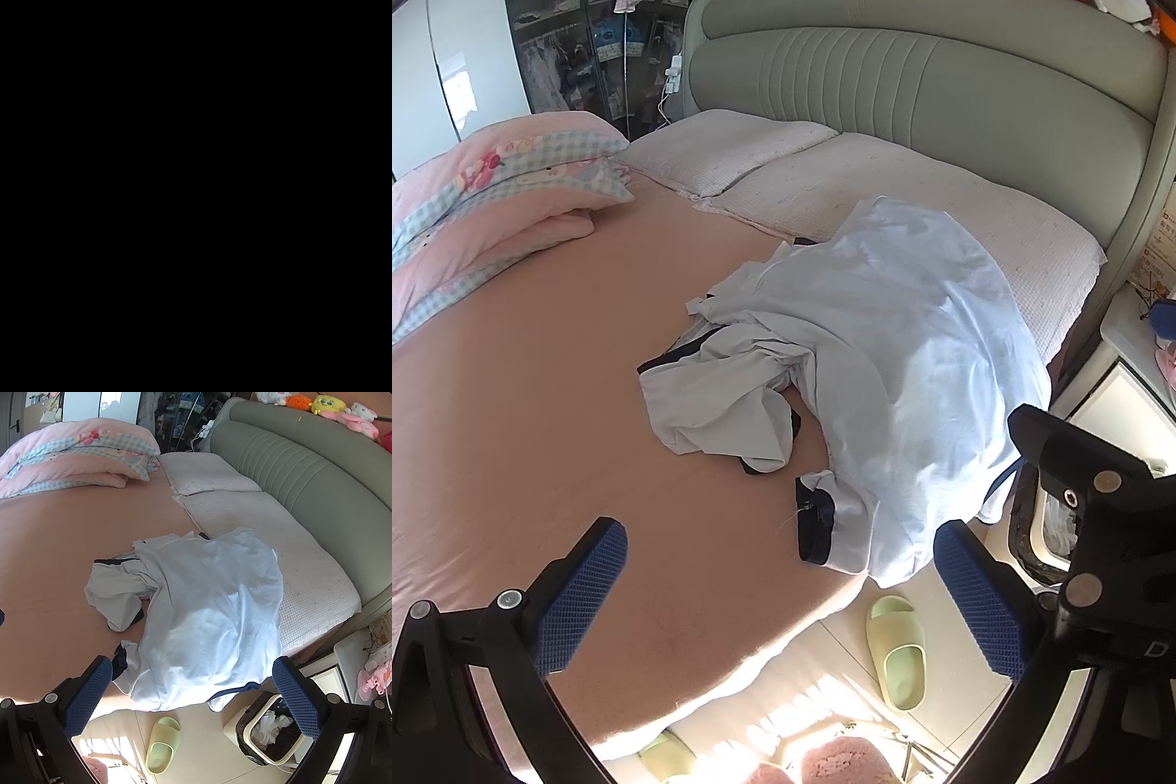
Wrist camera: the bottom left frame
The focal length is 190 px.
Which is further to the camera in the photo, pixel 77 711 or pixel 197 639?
pixel 197 639

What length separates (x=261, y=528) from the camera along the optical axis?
58.1 centimetres

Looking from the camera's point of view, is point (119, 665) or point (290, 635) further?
point (290, 635)

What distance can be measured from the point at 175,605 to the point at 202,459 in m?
1.039

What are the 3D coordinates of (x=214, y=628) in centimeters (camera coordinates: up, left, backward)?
(-6.5, -3.0, -30.2)

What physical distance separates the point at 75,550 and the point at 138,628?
30.5 centimetres

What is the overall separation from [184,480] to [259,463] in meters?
0.377

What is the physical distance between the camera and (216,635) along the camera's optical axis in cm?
30.0

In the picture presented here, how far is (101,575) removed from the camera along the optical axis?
1.217ft

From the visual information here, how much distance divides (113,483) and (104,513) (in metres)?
0.230

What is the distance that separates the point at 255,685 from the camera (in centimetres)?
31.4

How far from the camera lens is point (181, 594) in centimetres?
32.0

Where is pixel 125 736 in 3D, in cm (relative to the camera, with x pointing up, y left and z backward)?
(-57.3, 27.7, -54.6)

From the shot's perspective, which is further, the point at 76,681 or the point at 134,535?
the point at 134,535

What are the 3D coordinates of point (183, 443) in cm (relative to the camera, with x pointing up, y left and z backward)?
(152.7, 12.4, -160.3)

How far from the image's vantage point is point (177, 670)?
290 mm

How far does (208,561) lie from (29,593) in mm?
440

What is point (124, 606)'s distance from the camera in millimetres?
340

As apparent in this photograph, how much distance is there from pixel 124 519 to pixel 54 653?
0.460 metres

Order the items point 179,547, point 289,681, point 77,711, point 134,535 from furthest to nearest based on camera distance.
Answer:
point 134,535
point 179,547
point 289,681
point 77,711

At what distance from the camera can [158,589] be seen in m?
0.357

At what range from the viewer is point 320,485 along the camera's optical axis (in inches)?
19.82

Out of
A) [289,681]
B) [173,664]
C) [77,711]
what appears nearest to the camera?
[77,711]
